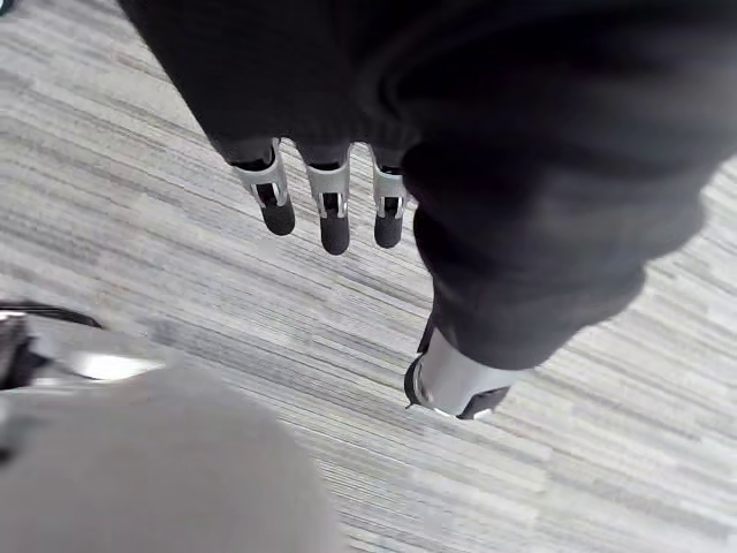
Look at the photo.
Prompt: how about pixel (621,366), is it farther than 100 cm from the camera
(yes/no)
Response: No

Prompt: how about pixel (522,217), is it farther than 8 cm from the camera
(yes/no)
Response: No

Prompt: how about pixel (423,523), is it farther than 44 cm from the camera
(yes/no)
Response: Yes

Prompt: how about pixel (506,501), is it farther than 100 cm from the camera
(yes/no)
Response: No

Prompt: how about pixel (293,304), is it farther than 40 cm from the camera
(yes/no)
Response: Yes

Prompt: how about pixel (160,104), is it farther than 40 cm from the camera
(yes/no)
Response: Yes

